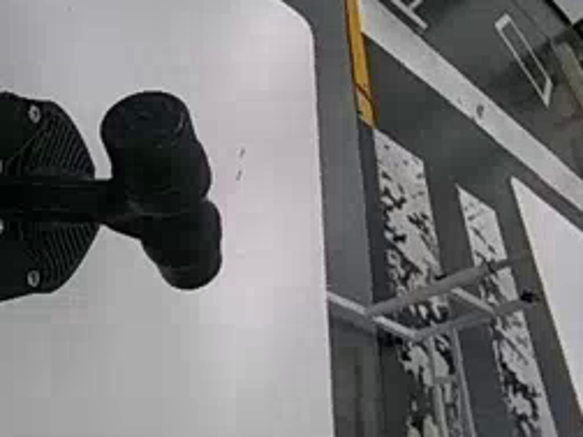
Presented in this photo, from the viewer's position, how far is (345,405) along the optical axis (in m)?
1.613

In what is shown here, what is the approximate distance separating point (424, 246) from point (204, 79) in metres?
1.923

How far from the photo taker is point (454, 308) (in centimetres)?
235.4

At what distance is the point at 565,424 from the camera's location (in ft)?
8.433

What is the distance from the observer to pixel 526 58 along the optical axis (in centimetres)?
593.7

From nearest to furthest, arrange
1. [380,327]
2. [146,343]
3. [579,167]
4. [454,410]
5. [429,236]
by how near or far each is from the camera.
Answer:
[146,343] → [380,327] → [454,410] → [429,236] → [579,167]

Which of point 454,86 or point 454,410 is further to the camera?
point 454,86

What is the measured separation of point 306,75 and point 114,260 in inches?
19.53

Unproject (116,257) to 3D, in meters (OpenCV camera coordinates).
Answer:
(-0.158, 0.035, 0.445)

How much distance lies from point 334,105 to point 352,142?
0.207 meters

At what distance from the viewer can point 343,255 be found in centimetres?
194.0

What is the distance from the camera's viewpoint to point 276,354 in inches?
20.72

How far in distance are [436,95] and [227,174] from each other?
10.008 feet

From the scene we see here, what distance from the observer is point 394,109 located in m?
2.840

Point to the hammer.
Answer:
(158, 153)

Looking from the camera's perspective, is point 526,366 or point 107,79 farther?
point 526,366

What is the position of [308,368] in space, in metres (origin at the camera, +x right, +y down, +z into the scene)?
(0.017, 0.160, 0.548)

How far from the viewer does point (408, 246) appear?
7.490ft
